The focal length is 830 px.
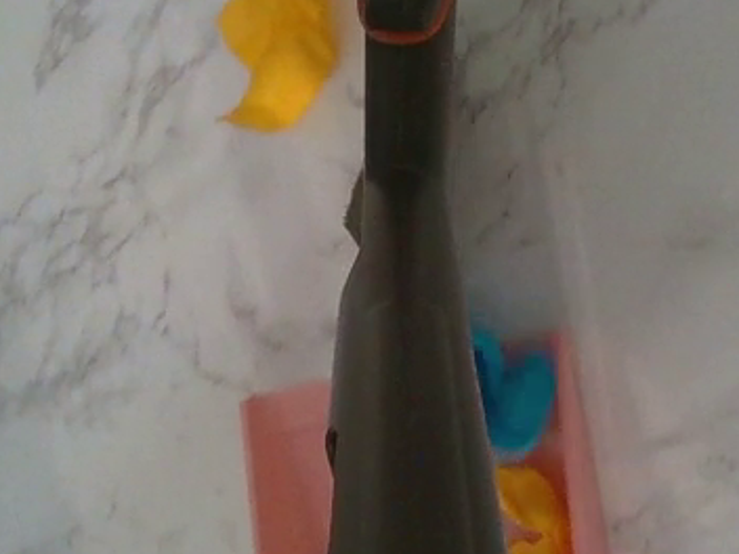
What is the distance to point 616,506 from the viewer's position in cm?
23.2

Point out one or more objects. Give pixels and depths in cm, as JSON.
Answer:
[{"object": "brush", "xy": [399, 233], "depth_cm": 14.6}]

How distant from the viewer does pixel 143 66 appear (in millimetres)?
371

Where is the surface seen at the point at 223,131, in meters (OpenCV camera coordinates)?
(-0.058, -0.058, 0.337)

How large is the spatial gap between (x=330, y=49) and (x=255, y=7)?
1.15 inches

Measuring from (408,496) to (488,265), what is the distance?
0.563ft

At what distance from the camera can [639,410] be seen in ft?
0.74

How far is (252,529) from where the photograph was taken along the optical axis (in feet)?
1.07

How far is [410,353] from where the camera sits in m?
0.11

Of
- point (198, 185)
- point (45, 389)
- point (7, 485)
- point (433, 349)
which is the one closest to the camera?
point (433, 349)

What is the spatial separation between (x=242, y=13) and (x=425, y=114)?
158 millimetres

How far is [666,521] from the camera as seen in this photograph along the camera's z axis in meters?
0.22

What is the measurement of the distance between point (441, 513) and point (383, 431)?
1.4 cm

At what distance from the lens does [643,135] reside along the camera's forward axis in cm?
22.3

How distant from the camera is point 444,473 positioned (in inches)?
3.74

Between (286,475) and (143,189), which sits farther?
(143,189)

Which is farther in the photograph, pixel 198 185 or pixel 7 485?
pixel 7 485

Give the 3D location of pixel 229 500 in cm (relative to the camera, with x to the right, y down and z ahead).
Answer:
(-5.9, 9.5, 34.8)
